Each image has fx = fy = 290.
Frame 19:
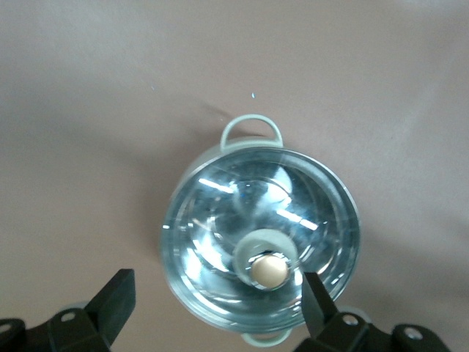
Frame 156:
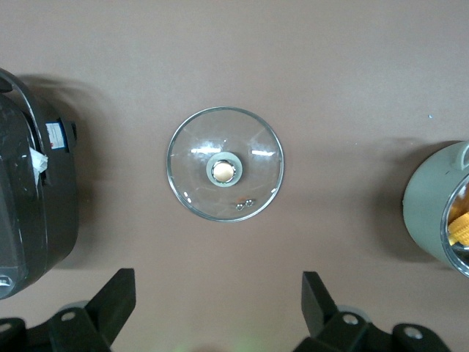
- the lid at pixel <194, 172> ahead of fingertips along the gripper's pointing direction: 43.1 cm
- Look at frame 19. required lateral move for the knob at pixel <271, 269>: right
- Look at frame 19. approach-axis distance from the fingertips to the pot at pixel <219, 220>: 26.7 cm
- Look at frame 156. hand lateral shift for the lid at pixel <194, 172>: left 7.8 cm
